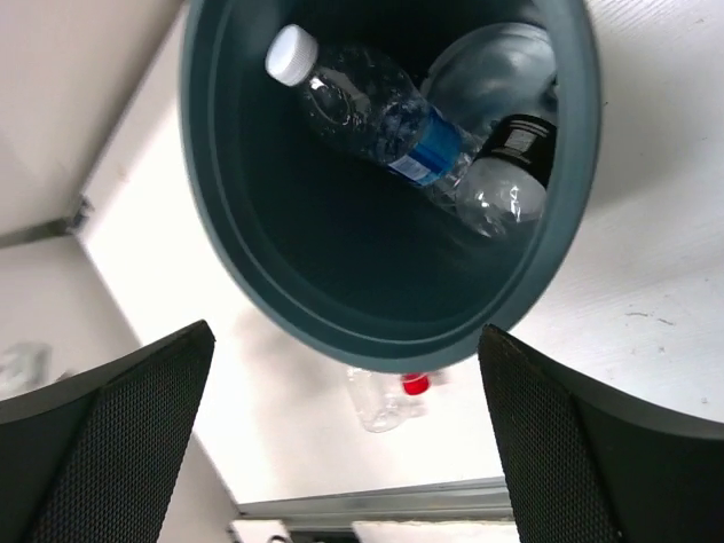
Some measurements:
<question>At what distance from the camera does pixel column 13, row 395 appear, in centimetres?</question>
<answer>I'd say 40.6 cm.</answer>
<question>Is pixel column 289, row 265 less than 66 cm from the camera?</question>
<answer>yes</answer>
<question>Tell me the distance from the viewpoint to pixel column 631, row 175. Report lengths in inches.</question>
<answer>That's 14.2 in.</answer>
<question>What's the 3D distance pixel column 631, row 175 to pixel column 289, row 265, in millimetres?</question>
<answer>About 283 mm, straight-line.</answer>
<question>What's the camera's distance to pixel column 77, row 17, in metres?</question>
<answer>Close to 0.505 m.</answer>
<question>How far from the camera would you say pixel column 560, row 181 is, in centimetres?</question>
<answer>It's 16.4 cm away.</answer>
